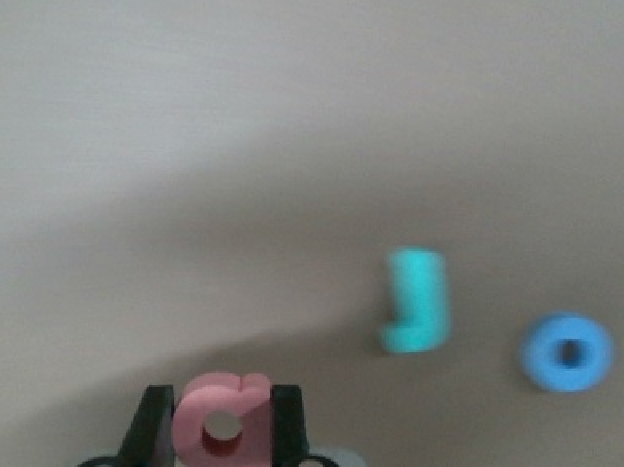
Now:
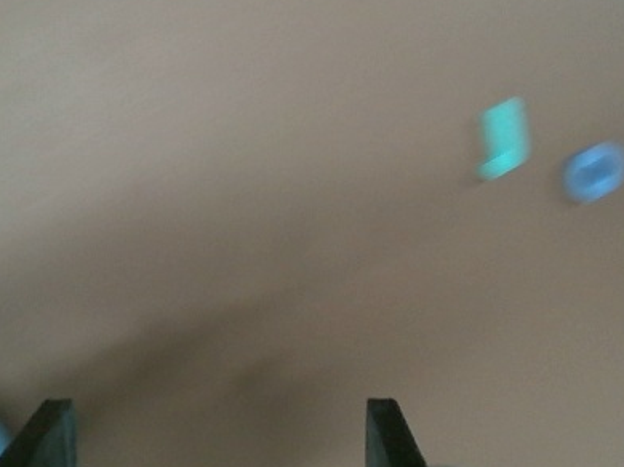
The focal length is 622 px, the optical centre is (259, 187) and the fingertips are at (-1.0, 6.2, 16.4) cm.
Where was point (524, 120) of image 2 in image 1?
[444, 281]
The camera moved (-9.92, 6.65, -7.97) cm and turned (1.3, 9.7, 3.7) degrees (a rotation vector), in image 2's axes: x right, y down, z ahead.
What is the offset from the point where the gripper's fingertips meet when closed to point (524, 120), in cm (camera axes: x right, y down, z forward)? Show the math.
Match in image 1: (444, 281)
Lens distortion: small
With the camera's turn undone = (444, 281) rotated by (-1.3, -9.7, -3.7) degrees = (340, 283)
Disparity in x = 340 - 524 = -184 px
Pixels from centre = 340 - 259 = 81 px
Depth = (focal length * move right - pixels from centre * move ahead) / disparity = (622 * (-9.92) - 81 * (-7.97)) / (-184) = (-6170.24 - (-645.57)) / (-184) = -5524.67 / (-184) = 30.0 cm
Right of the camera = (x - centre x) * depth / focal length = (524 - 259) * 30.0 / 622 = 12.8 cm
Down from the camera = (y - centre y) * depth / focal length = (120 - 187) * 30.0 / 622 = -3.2 cm
Offset = (right, down, depth) - fingertips = (12.8, -3.2, 30.0) - (-1.0, 6.2, 16.4) = (13.8, -9.4, 13.6) cm
Would the fingertips close on that exact spot? no
